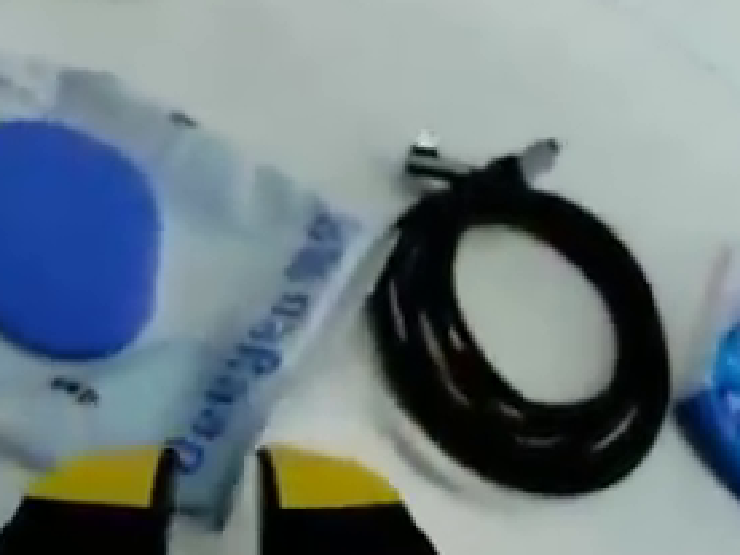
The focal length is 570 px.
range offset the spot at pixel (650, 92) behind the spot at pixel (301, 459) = 17.4 centimetres.
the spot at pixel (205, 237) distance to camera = 16.8 centimetres.
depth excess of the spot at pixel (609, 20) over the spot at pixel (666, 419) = 14.0 centimetres.
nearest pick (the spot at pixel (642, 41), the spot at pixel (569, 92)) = The spot at pixel (569, 92).
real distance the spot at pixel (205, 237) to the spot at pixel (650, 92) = 25.0 centimetres.
